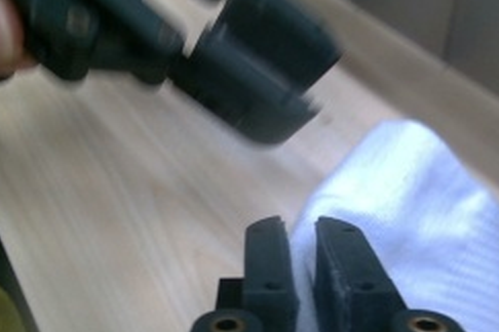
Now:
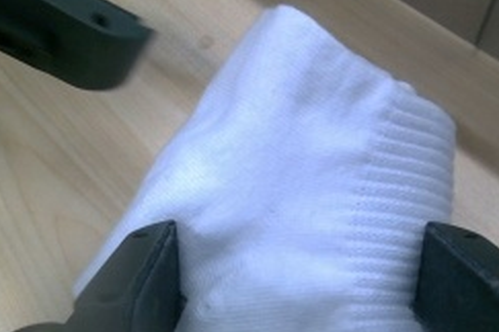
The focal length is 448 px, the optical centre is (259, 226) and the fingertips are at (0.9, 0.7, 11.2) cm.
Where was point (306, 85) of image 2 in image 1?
[428, 179]
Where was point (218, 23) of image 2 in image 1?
[337, 104]
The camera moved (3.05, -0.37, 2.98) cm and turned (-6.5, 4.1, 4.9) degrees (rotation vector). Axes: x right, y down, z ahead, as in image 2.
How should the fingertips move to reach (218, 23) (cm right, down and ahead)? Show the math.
In image 1: (337, 104)
Lens distortion: small
With the camera's turn undone = (337, 104) rotated by (6.5, -4.1, -4.9) degrees = (294, 44)
Disparity in x = 294 - 218 = 76 px
Pixels from centre = 294 - 259 = 35 px
Depth = (focal length * move right - pixels from centre * move ahead) / disparity = (448 * 3.05 - 35 * 2.98) / 76 = (1366.4 - 104.3) / 76 = 1262.1 / 76 = 16.6 cm
Right of the camera = (x - centre x) * depth / focal length = (218 - 259) * 16.6 / 448 = -1.5 cm
Down from the camera = (y - centre y) * depth / focal length = (23 - 226) * 16.6 / 448 = -7.5 cm
From the fingertips = (right, down, depth) - fingertips = (-1.5, -7.5, 16.6) - (0.9, 0.7, 11.2) = (-2.4, -8.2, 5.4) cm
Is that point where the fingertips would close? no
